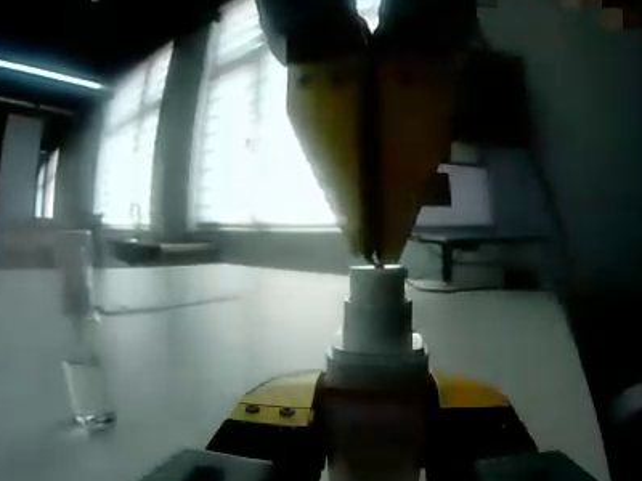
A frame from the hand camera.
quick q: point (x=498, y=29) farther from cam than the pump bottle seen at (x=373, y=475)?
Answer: yes
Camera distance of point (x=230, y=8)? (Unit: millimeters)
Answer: Roughly 2302 millimeters.
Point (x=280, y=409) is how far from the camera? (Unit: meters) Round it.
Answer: 0.08 meters, roughly.
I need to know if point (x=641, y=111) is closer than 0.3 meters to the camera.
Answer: no
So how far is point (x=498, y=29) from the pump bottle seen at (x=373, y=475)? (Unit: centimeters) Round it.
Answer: I'd say 143 centimeters.
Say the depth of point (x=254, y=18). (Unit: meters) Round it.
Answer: It's 2.10 meters away.
